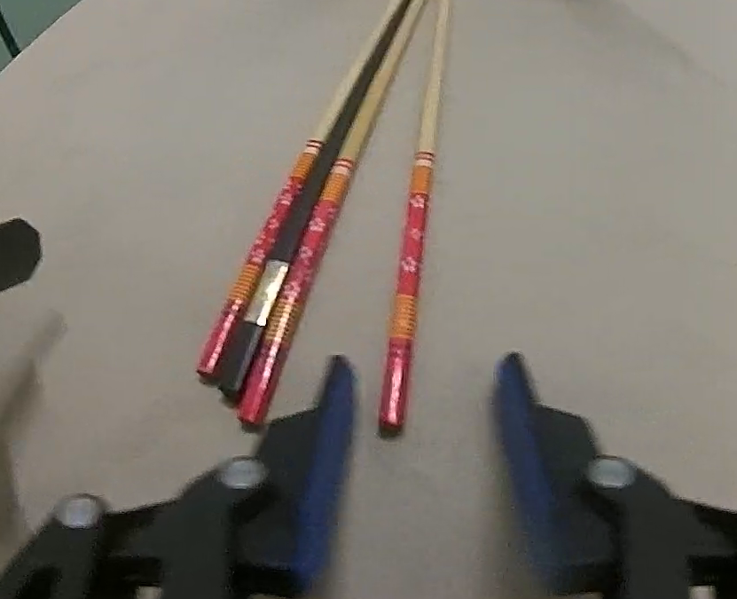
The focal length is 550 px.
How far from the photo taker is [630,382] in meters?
0.12

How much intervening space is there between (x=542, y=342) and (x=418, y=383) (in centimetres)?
3.3

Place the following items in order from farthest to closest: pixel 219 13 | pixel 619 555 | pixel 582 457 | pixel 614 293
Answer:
pixel 219 13, pixel 614 293, pixel 582 457, pixel 619 555

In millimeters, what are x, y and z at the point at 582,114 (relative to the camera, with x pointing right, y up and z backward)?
(76, 65, -175)

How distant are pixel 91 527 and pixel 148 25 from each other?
29.3cm

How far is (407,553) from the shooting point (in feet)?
0.36

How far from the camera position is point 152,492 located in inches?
4.96

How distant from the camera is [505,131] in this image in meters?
0.18

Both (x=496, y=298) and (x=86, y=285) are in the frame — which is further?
(x=86, y=285)

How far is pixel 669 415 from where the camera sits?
0.12 metres

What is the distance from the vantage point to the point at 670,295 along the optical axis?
132 millimetres

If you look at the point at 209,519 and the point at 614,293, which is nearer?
the point at 209,519

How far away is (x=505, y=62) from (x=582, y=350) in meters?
0.13

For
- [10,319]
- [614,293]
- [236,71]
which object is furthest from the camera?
[236,71]

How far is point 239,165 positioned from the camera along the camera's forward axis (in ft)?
0.61

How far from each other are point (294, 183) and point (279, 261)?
3.2 cm

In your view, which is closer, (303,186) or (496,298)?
(496,298)

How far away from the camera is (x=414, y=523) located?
11.4 centimetres

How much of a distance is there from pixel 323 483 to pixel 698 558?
61 millimetres

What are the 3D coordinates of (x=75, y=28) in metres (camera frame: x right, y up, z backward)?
(-0.206, 0.176, -0.299)

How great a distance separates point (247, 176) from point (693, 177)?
151 millimetres

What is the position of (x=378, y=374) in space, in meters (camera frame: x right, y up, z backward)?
(0.002, -0.019, -0.135)

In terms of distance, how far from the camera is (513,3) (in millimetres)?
225
